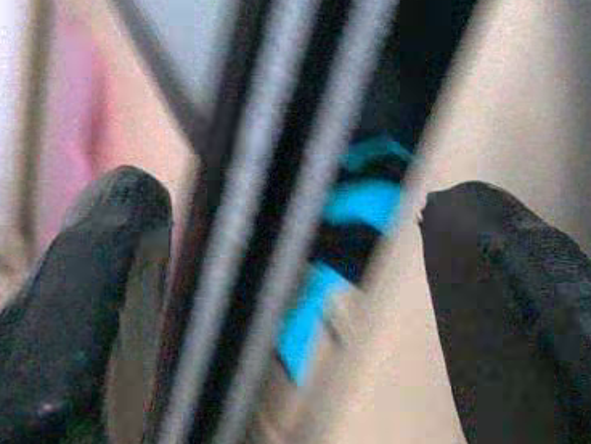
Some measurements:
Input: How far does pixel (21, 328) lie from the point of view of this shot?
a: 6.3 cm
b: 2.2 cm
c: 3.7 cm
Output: a
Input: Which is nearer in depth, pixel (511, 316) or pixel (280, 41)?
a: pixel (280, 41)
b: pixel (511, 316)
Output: b
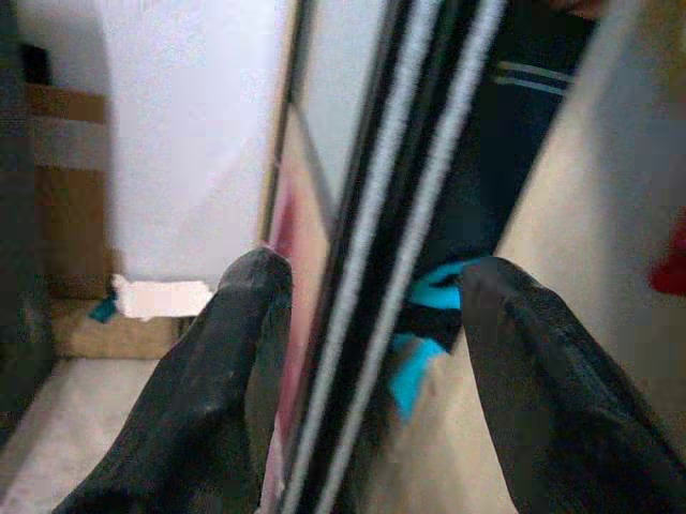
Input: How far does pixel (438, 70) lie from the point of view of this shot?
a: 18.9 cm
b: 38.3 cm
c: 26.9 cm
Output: c
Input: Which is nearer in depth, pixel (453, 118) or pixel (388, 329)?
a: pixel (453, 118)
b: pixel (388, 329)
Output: a
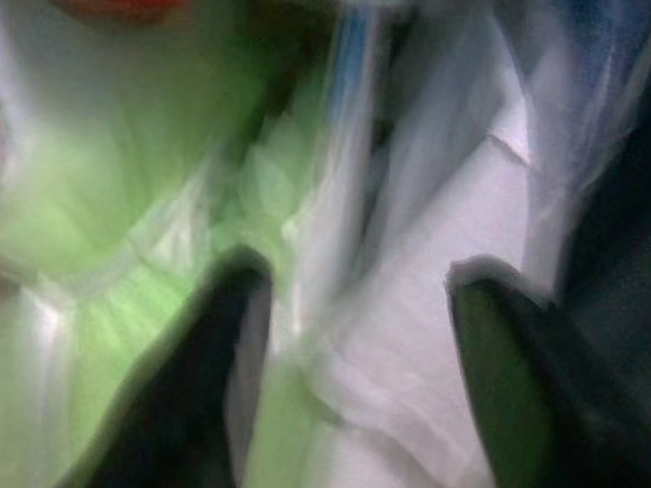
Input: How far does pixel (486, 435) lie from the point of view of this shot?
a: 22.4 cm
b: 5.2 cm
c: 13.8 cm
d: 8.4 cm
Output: d
